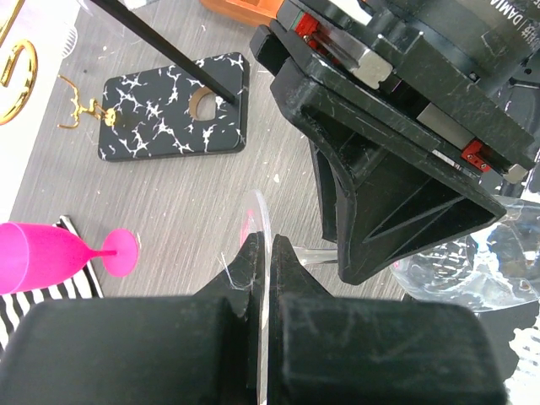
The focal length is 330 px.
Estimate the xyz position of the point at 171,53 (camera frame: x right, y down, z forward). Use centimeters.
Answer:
(-9.8, -15.0, 32.7)

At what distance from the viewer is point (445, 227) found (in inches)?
5.60

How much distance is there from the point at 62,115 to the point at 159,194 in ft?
0.94

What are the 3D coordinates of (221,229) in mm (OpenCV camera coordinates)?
(-66, 36, 455)

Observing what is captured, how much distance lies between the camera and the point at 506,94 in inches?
13.45

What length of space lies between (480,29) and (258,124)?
0.37m

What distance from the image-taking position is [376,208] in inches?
5.28

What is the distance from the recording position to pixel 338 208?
0.448 feet

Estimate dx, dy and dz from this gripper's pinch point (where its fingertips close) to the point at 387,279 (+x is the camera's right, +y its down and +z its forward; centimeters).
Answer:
(13.4, 6.8, 21.8)

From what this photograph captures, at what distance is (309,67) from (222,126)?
381 millimetres

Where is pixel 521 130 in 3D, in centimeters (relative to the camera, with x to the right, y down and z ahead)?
(8.0, -2.3, 10.4)

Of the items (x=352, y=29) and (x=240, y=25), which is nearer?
(x=352, y=29)

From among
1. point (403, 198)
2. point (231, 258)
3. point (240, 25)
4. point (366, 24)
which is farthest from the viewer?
point (240, 25)

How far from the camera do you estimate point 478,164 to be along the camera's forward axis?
0.13 metres

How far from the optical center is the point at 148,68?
538 mm

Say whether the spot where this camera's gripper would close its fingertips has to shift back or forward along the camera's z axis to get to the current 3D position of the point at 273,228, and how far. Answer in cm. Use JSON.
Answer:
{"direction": "forward", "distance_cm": 27.6}

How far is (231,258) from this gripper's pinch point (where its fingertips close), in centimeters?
30.4

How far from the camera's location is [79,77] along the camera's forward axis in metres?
0.60

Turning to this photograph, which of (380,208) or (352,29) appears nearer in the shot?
(352,29)

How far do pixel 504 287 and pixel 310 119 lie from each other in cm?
14.6

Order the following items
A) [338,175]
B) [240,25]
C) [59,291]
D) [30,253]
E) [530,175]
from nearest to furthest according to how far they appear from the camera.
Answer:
[338,175], [530,175], [30,253], [240,25], [59,291]

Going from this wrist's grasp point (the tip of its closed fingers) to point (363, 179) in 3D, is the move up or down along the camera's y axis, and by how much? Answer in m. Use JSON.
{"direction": "up", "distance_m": 0.025}

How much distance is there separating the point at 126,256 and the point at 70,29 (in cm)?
46.0

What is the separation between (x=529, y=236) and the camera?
170mm

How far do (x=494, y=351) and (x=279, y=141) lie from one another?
0.42 meters

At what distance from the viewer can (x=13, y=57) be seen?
0.18 metres
